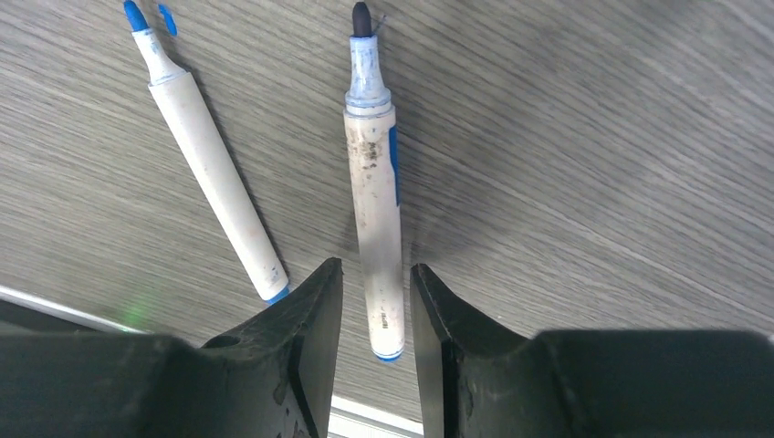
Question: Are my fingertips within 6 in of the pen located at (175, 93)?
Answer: yes

